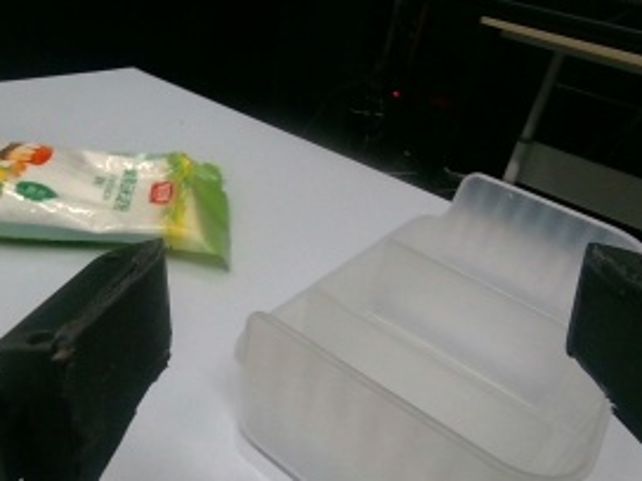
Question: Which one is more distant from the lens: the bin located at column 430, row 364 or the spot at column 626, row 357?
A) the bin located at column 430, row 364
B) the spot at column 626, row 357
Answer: A) the bin located at column 430, row 364

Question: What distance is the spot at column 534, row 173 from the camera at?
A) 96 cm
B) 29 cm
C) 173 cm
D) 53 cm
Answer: C) 173 cm

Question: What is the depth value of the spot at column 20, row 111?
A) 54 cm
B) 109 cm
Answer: A) 54 cm

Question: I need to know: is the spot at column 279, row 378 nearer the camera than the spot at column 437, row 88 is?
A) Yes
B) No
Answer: A) Yes

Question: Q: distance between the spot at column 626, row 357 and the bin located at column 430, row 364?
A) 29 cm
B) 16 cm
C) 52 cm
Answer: B) 16 cm

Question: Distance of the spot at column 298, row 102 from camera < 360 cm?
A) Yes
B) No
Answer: A) Yes

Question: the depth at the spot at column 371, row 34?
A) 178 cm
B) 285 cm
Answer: A) 178 cm

